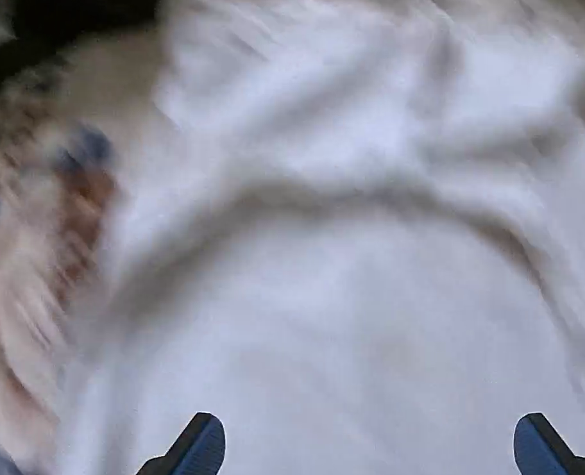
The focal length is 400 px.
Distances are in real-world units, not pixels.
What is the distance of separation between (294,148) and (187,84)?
116 millimetres

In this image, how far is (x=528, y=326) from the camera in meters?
0.181

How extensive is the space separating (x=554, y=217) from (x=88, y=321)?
0.944 feet

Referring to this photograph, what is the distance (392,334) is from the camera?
0.187m

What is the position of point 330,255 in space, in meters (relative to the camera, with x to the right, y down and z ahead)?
(0.020, 0.010, 0.209)

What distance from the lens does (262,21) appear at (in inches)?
12.05

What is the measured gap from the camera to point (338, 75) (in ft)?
0.890

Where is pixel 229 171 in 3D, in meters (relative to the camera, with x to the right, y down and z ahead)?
(-0.039, -0.041, 0.242)

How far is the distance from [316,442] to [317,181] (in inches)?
5.64

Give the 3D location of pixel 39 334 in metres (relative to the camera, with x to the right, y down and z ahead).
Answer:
(-0.163, 0.051, 0.207)

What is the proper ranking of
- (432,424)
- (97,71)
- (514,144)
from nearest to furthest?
1. (432,424)
2. (514,144)
3. (97,71)

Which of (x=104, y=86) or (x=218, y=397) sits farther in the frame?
(x=104, y=86)

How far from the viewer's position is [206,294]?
204mm

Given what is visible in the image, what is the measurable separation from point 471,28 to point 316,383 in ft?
1.017

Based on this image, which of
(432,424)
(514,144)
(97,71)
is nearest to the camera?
(432,424)

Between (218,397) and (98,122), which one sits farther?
(98,122)

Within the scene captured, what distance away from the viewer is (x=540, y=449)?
74 mm

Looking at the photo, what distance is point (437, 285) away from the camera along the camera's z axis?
7.69 inches

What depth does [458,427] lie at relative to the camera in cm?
16.3

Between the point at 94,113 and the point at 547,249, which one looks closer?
the point at 547,249

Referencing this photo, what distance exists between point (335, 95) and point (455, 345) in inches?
7.19

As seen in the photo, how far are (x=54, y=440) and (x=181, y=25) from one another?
328mm

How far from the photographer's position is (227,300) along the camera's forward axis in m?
0.201
